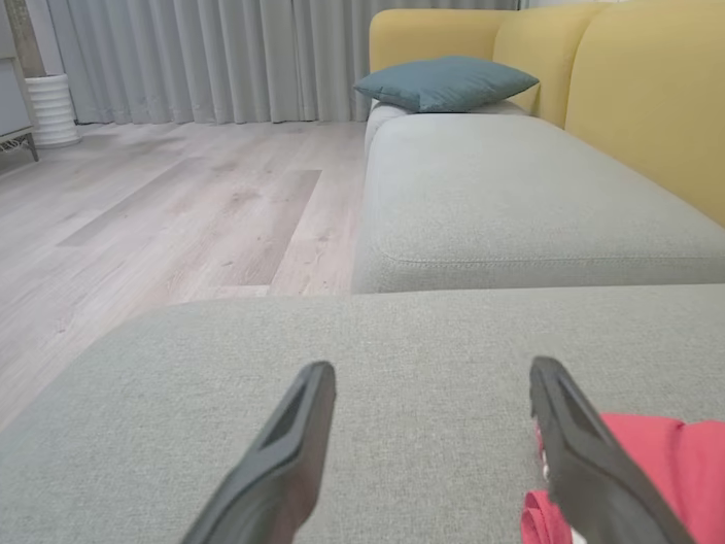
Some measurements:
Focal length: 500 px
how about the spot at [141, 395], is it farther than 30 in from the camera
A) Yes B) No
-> B
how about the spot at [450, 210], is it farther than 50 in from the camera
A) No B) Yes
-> A
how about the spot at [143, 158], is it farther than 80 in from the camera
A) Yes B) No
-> A
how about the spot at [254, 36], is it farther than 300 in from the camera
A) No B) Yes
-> A
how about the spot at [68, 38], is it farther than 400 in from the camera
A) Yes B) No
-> B
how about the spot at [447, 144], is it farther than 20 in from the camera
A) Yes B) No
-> A
